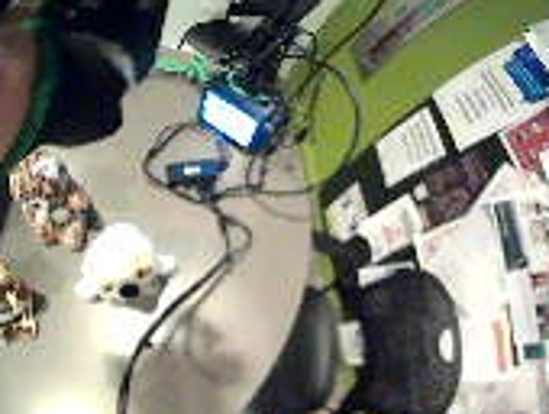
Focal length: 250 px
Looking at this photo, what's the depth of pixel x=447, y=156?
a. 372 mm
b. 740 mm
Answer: b
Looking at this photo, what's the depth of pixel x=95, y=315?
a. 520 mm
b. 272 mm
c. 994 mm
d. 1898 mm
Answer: b
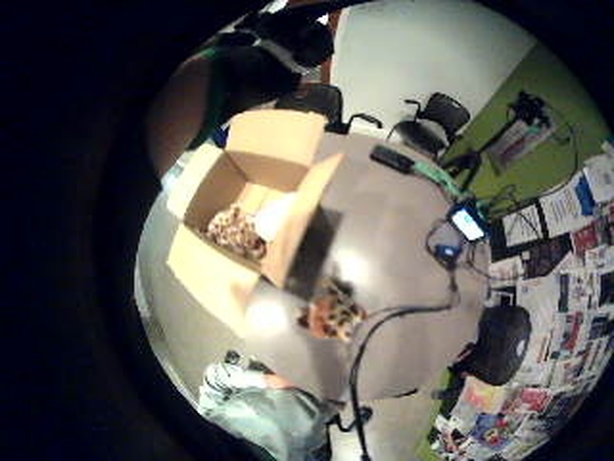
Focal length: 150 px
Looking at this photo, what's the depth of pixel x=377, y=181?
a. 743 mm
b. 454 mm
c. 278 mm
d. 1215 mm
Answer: b
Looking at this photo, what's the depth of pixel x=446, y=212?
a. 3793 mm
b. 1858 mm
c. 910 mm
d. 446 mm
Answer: d
